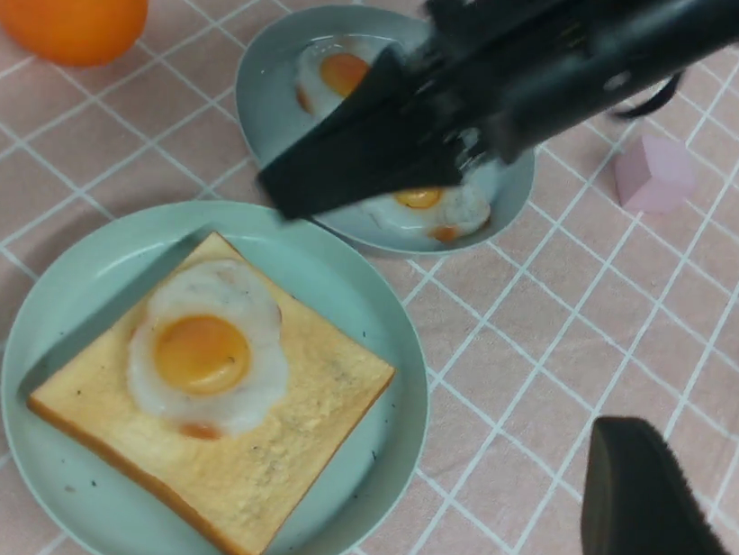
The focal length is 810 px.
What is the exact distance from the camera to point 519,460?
1.360 ft

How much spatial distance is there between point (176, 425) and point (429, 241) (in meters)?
0.184

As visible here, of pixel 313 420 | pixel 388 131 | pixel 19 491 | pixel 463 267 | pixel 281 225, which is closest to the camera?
pixel 388 131

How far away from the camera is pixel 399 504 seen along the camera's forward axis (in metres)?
0.384

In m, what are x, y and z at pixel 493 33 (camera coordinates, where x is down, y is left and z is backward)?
(-0.079, -0.040, -0.263)

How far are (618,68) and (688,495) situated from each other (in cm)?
21.0

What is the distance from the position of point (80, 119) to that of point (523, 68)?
0.881ft

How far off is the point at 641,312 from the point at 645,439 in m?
0.410

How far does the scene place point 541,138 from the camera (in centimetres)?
29.0

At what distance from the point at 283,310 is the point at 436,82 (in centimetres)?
15.8

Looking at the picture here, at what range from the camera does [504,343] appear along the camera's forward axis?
44.8 centimetres

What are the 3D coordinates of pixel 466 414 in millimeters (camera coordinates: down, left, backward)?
(71, -50, -419)

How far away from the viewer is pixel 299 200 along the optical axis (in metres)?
0.312

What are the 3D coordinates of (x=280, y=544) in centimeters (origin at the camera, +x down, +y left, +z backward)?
(11.6, 3.8, -35.6)

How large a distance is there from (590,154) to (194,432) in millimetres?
336

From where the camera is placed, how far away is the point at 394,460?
15.07 inches

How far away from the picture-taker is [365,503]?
0.369 meters

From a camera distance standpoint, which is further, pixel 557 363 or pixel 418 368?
pixel 557 363

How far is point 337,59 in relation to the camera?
19.99 inches

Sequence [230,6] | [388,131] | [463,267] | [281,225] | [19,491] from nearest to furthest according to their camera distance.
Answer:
[388,131], [19,491], [281,225], [463,267], [230,6]

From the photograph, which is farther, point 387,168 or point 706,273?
point 706,273

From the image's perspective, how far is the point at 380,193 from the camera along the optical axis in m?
0.308

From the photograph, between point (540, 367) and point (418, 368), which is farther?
point (540, 367)
